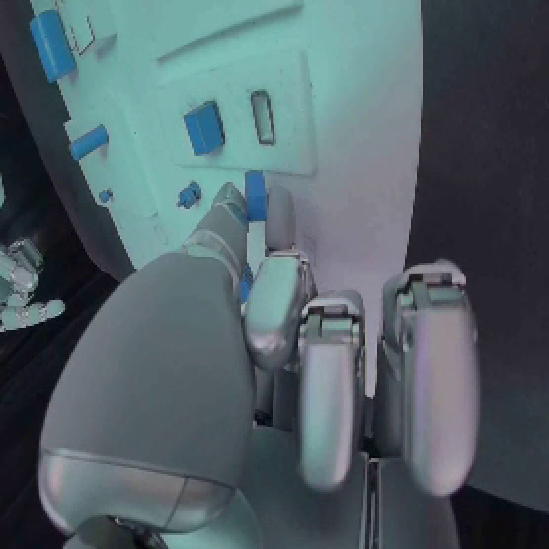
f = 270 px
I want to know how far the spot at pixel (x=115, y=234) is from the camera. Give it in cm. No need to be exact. Around 38 centimetres.
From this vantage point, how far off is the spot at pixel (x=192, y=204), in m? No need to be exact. Around 0.21 metres.
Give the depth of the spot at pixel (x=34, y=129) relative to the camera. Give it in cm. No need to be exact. Around 35 centimetres.
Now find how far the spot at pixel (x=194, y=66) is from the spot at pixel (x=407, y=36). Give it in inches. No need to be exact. Around 5 inches.
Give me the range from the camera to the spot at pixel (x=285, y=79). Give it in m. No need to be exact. Around 0.12 metres.
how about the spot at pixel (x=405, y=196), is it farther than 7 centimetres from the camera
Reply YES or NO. YES.
